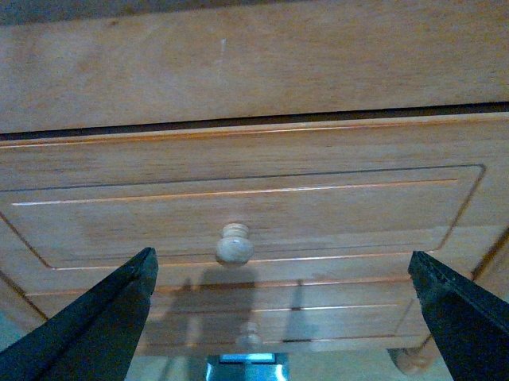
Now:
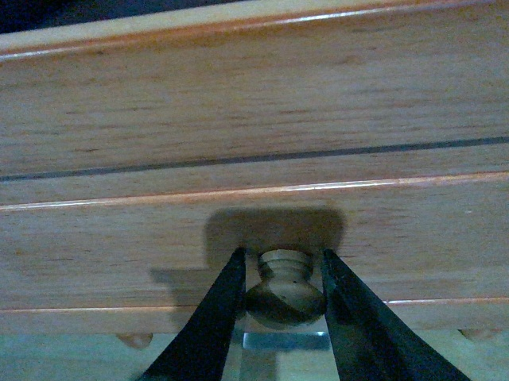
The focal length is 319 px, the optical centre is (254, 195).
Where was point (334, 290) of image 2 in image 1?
on the gripper
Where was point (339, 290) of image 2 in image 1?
on the gripper
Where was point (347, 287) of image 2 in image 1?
on the gripper
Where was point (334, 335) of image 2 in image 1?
on the gripper
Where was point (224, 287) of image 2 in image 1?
on the gripper
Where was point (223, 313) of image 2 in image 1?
on the gripper
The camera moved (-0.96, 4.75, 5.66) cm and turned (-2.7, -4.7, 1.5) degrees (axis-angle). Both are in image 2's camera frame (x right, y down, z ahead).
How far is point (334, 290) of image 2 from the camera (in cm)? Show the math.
Match in image 1: it moves with the camera, so can't triangulate
Estimated depth ~ 8.0 cm
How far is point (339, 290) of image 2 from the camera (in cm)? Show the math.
Match in image 1: it moves with the camera, so can't triangulate
Estimated depth ~ 7.9 cm
